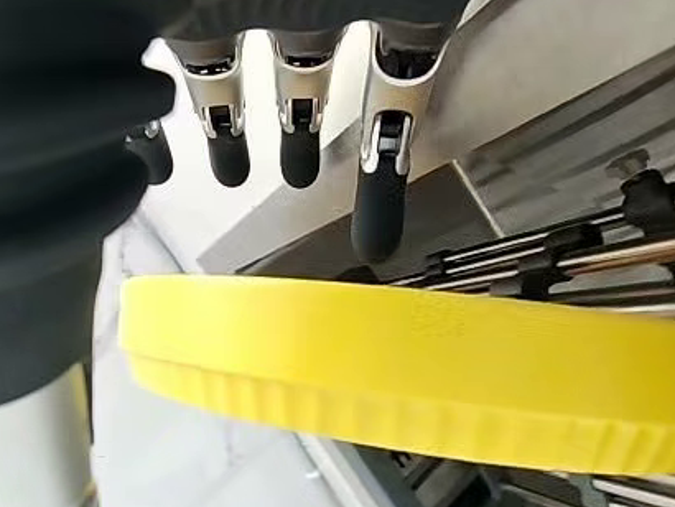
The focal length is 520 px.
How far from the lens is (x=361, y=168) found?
0.486ft

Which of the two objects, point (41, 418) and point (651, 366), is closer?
point (41, 418)

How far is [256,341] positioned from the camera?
0.438ft

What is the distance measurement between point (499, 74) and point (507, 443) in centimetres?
9.5

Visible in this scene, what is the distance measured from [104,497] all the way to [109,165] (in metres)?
0.496

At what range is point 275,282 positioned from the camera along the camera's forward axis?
13.5 centimetres

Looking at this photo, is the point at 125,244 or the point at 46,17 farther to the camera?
the point at 125,244

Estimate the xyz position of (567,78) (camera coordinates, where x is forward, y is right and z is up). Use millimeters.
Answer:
(128, 54, 42)

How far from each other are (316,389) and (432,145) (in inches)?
3.97

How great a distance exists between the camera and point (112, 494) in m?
0.463

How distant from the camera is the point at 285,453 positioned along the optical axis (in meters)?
0.531

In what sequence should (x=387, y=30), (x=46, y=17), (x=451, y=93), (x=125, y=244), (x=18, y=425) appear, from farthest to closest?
(x=125, y=244) > (x=451, y=93) > (x=387, y=30) > (x=18, y=425) > (x=46, y=17)

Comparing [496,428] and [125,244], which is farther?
[125,244]

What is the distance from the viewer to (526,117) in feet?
0.481

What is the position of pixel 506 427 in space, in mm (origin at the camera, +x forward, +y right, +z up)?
(132, 40, -42)

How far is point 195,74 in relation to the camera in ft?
0.435

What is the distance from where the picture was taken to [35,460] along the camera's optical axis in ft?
0.263

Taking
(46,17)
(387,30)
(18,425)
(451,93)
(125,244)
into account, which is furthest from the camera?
(125,244)

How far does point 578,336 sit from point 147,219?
43.2cm

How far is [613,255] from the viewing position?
0.194m

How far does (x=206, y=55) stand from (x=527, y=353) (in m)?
0.105

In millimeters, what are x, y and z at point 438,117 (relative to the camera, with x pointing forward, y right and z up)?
(176, 33, 45)

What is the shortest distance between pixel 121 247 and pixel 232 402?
15.14 inches
